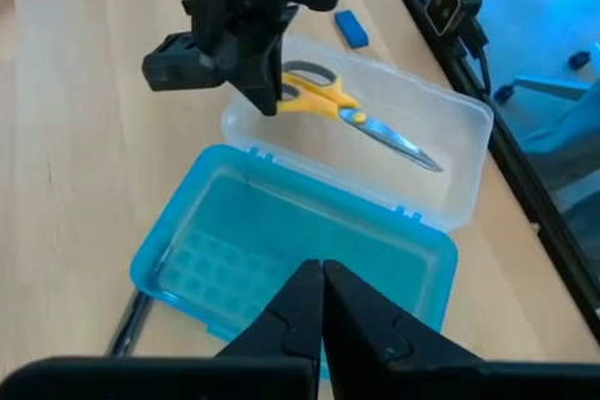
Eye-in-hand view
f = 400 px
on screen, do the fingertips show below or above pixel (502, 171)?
below
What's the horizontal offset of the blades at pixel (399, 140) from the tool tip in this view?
right 0.089 meters
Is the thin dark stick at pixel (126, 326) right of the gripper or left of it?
left
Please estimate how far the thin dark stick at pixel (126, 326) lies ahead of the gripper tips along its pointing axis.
0.152 meters
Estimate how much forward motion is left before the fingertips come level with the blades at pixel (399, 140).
0.253 meters
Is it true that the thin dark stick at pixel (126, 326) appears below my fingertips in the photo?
yes
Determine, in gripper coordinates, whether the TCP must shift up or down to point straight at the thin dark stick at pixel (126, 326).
down
